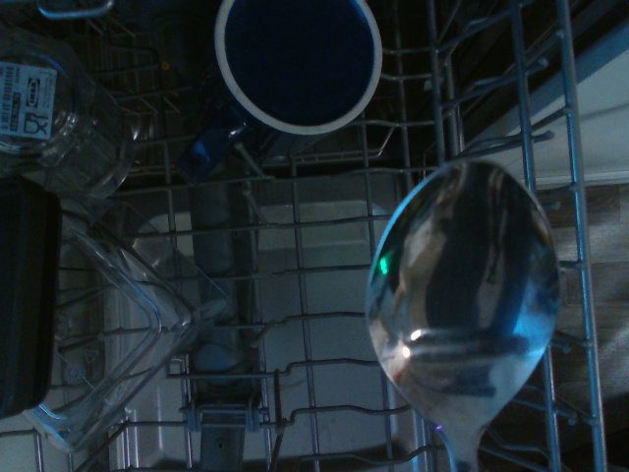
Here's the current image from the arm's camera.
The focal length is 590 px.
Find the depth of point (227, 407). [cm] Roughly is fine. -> 40 cm
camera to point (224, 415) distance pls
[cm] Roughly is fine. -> 40 cm
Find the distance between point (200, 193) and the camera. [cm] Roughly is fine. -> 39 cm
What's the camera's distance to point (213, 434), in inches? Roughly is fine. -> 16 in
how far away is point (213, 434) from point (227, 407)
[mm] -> 21 mm
